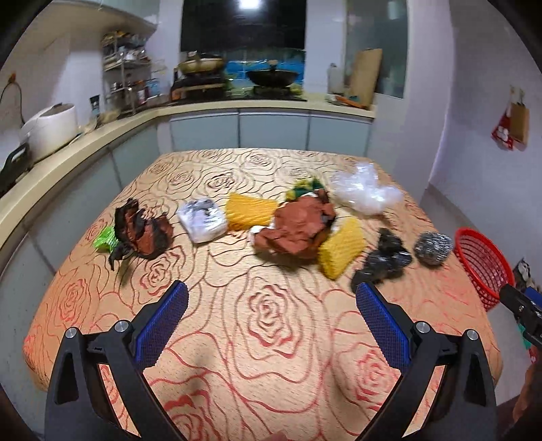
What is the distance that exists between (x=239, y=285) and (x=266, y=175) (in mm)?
277

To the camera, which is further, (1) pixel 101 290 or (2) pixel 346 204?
(2) pixel 346 204

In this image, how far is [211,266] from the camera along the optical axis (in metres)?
0.243

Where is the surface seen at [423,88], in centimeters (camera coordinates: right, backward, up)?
(73.0, -62.8, 65.6)

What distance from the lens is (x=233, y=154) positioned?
0.538 metres

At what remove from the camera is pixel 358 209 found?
0.320 meters

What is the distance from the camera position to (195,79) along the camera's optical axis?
2.938 feet

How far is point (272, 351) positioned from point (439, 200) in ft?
8.484

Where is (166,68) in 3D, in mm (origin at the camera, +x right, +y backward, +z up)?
(-767, -1070, 1152)

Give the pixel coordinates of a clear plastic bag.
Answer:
(364, 190)

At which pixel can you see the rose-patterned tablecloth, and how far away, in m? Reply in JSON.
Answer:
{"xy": [271, 339], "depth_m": 0.174}

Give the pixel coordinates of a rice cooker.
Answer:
[47,127]

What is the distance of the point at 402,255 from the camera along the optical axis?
0.214 meters

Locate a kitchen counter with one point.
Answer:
[86, 139]

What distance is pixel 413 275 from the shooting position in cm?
23.2

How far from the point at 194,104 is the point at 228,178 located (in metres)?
0.736

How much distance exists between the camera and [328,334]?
17.7 cm

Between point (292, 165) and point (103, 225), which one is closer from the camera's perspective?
point (103, 225)

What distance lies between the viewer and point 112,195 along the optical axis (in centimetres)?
57.2

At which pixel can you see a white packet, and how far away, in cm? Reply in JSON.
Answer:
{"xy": [202, 221], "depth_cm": 26.5}

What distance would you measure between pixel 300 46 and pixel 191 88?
0.828 meters

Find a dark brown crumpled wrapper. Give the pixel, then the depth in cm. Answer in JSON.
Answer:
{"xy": [141, 229], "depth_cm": 23.1}

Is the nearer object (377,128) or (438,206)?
(377,128)
